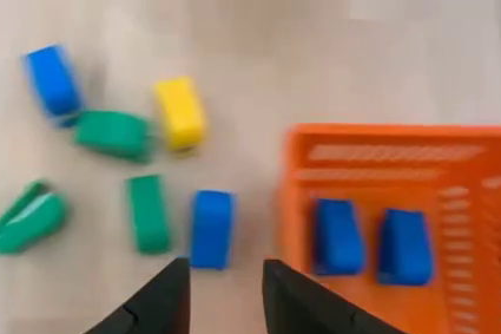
> What's the offset between my fingertips and the orange basket at 470,175, per axis of my own frame, in mm? Use a full sentence.
Using the gripper's own axes, the move from the fingertips to the orange basket at 470,175 is 129mm right, 6mm up and 91mm forward.
